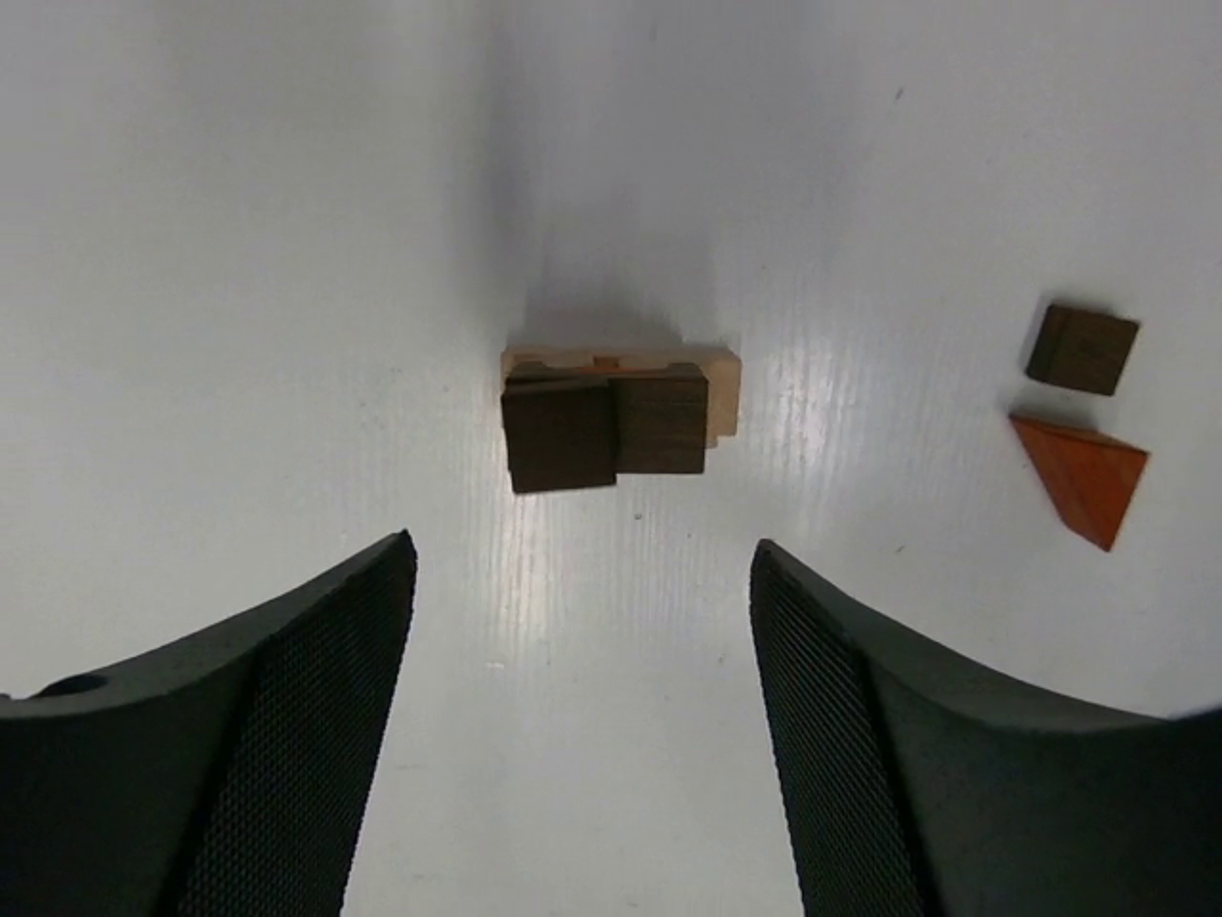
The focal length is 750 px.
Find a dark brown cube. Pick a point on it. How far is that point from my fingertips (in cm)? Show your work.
Where the fingertips would meet: pixel (578, 552), depth ≈ 14.9 cm
Dark brown cube: pixel (1079, 354), depth ≈ 27.9 cm
Ahead = object depth − fingertip depth = 27.9 − 14.9 = 13.0 cm
Right of the fingertips ≈ 18.4 cm
Down from the fingertips ≈ -5.9 cm
Distance = √(ahead² + right² + down²) = √(13.0² + 18.4² + (-5.9)²) = 23.3 cm
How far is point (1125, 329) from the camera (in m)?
0.276
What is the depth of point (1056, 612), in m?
0.326
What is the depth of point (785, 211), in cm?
27.4
